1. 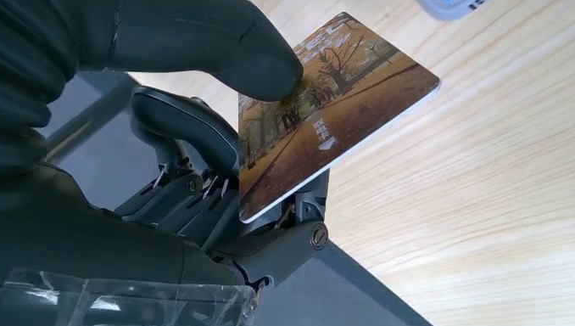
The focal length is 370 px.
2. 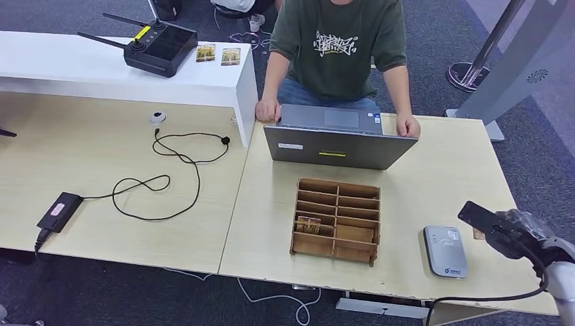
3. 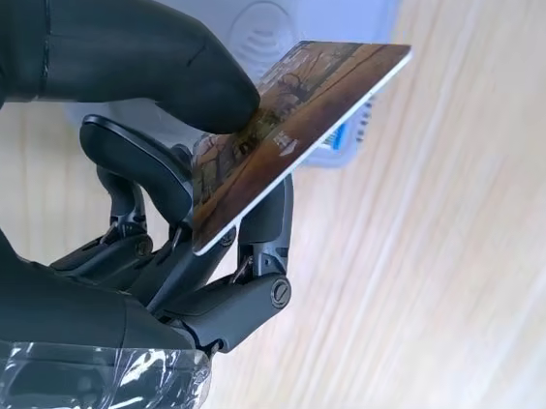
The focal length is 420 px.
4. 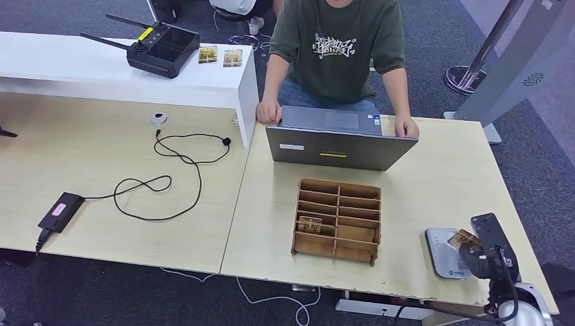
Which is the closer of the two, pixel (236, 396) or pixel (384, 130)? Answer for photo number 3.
pixel (384, 130)
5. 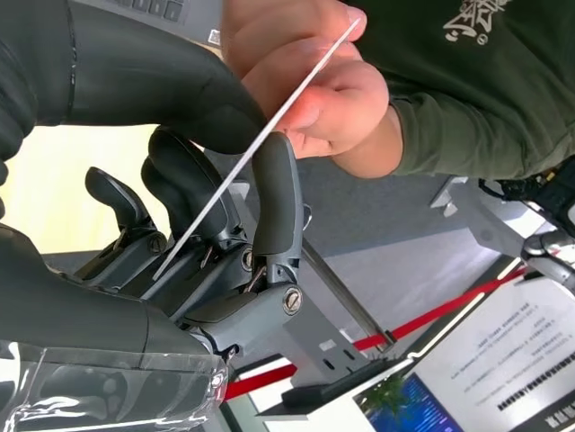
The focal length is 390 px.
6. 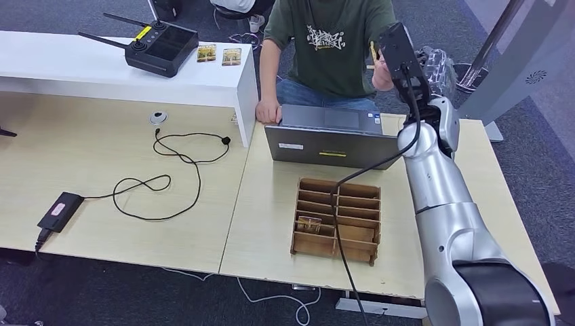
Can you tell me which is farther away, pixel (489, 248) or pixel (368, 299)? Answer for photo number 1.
pixel (368, 299)
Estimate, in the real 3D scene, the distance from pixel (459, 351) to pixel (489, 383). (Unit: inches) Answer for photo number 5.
22.1 inches
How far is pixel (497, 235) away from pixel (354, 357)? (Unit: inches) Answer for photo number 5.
84.1 inches
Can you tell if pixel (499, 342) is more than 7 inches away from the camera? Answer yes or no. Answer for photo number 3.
yes
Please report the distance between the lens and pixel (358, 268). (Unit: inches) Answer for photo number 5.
130.6 inches
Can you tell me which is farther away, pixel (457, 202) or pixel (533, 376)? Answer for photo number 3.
pixel (533, 376)
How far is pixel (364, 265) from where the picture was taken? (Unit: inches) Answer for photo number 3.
9.0 inches
